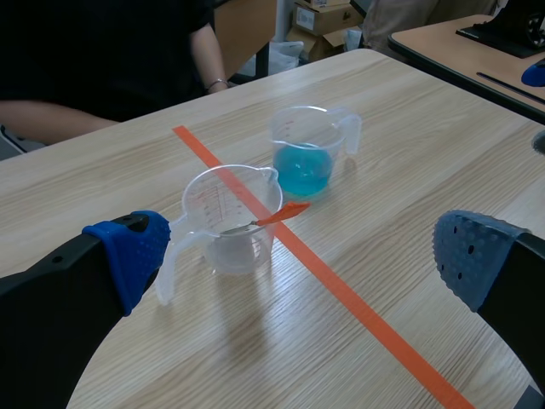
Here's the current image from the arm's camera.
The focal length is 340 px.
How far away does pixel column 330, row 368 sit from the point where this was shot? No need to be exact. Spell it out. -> Thirty centimetres.
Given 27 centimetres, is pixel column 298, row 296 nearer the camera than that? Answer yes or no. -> No.
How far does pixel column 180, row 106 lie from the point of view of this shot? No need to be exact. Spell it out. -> Fifty-eight centimetres.
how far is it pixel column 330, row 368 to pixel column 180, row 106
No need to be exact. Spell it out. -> Forty-eight centimetres.
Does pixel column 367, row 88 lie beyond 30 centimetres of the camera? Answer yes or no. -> Yes.
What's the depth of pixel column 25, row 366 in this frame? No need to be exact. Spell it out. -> Six centimetres.
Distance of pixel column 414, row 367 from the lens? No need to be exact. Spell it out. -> Thirty centimetres.
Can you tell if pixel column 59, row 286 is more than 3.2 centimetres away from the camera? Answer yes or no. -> Yes.
